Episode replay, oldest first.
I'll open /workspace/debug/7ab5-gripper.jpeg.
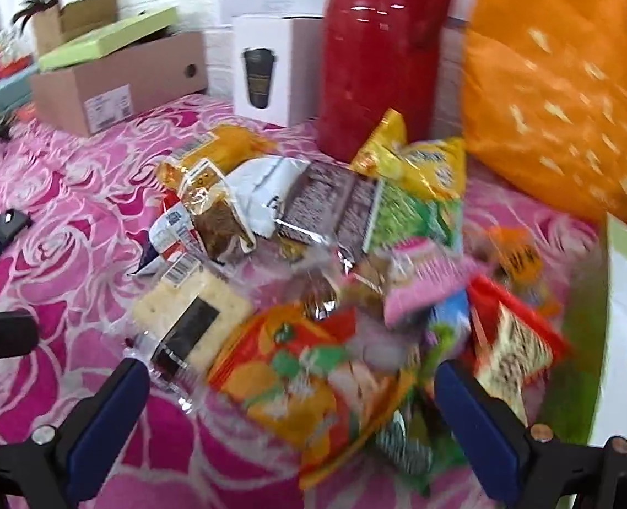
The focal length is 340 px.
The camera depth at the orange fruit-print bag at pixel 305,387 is 6 in.
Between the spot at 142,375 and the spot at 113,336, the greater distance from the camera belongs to the spot at 113,336.
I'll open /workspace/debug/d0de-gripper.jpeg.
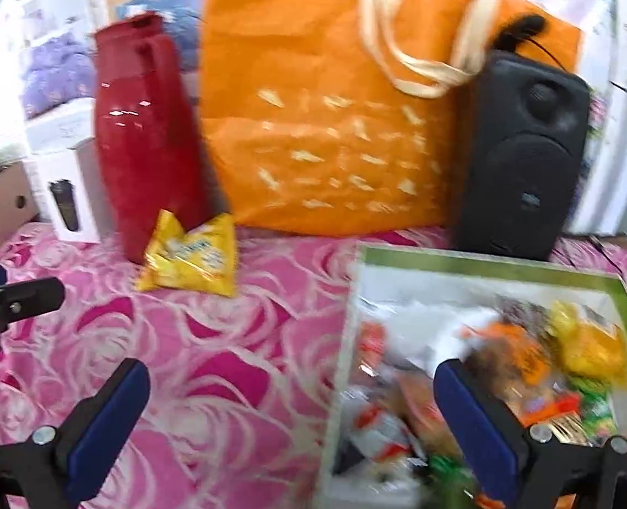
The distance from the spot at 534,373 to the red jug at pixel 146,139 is 16 in.
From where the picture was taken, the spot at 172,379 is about 10 in away.
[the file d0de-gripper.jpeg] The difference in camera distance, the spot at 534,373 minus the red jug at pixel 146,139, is -6 in.
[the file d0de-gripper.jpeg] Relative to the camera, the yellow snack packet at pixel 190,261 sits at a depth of 12 in.
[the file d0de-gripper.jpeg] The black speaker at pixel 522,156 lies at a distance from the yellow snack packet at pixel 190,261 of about 13 in.
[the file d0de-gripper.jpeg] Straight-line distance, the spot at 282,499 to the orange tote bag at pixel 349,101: 13 in.
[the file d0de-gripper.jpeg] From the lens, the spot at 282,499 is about 7 in away.
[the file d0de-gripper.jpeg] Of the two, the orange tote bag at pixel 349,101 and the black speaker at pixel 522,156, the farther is the orange tote bag.
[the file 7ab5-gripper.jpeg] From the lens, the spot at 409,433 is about 6 in away.
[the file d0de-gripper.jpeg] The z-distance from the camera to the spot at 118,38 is 10 in.
